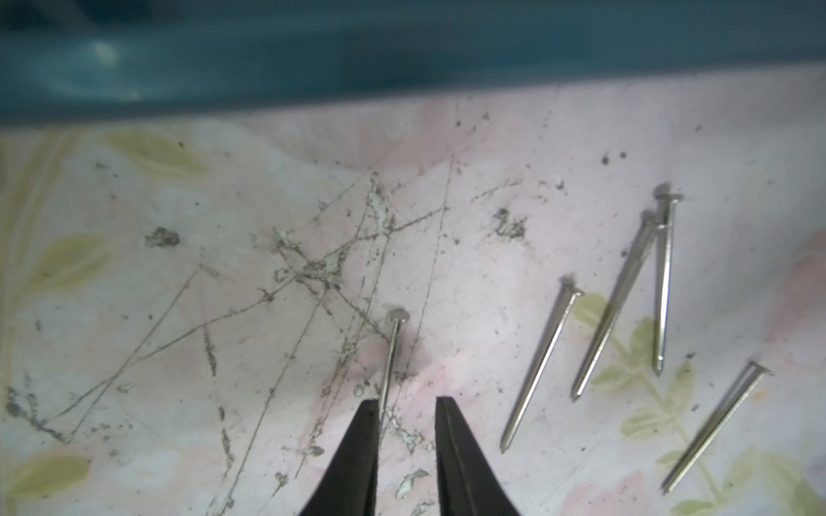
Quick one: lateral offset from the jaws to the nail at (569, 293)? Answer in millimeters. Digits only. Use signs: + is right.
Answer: 60
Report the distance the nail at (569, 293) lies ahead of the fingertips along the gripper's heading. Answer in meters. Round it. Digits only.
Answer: 0.03
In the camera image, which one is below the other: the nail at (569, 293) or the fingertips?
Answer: the fingertips
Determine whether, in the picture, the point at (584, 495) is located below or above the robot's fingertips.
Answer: below
